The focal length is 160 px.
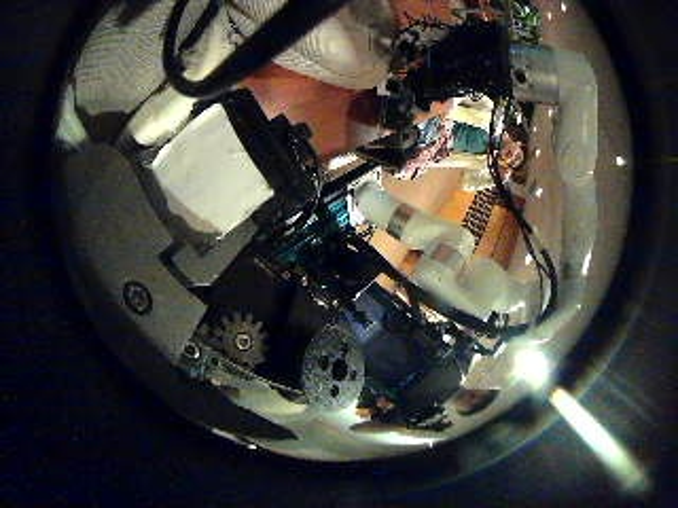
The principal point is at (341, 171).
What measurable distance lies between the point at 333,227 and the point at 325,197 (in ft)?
0.374

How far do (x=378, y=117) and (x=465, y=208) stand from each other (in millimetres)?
5764

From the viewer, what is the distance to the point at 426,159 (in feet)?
2.658

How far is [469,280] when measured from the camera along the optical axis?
201 mm

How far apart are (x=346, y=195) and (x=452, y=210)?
18.015 ft

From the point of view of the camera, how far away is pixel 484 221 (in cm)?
386.1

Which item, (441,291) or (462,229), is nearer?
(441,291)

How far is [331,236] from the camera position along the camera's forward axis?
0.447 metres

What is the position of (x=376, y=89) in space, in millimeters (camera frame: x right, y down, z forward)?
(67, -159, 288)

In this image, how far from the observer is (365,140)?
32.0 centimetres

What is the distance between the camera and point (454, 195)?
15.325 ft

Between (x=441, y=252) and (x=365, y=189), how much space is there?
0.247 meters

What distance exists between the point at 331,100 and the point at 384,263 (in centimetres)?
32.2

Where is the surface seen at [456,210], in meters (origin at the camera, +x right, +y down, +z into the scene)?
(3.706, 1.264, 4.381)

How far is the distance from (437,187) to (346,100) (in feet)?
13.431

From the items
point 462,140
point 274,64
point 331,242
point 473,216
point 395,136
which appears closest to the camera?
point 274,64

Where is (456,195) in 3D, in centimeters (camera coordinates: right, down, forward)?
(388.2, 82.3, 464.5)

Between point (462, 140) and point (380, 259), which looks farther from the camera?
point (462, 140)

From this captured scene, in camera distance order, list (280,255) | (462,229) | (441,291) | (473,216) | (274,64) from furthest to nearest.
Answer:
(473,216) > (280,255) > (462,229) > (441,291) > (274,64)

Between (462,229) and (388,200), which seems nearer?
(462,229)

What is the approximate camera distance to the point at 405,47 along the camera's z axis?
196mm

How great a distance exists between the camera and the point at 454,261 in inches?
9.39

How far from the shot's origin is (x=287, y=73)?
0.181 meters
